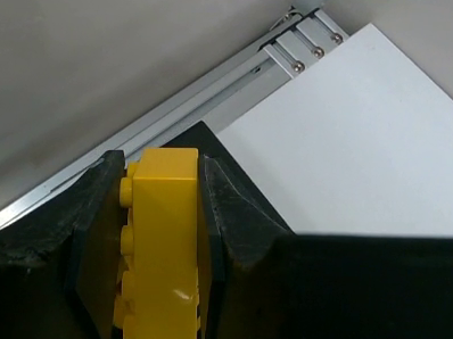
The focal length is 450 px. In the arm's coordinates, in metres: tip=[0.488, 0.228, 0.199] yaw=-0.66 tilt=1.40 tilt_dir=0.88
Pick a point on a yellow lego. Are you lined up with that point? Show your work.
Yellow lego: pixel (156, 305)
Going straight down, the gripper lands at: (159, 166)
Offset right in the picture ~ 0.001 m
Offset up in the picture ~ -0.044 m
Picture right, in the arm's axes = (cos(yaw), sin(yaw)) = (cos(-0.66), sin(-0.66)) = (0.790, -0.613)
Picture up, in the arm's axes = (-sin(yaw), cos(yaw)) = (0.613, 0.790)
Move = offset right * picture right + offset up * picture up = 0.001 * (0.790, -0.613) + (-0.044) * (0.613, 0.790) = (-0.026, -0.035) m
Target = tip + move = (0.488, 0.228) + (-0.026, -0.035) = (0.462, 0.193) m
Length of the move = sqrt((-0.026)**2 + (-0.035)**2) = 0.044 m
Lined up (within 0.02 m)? 0.044 >= 0.02, so no
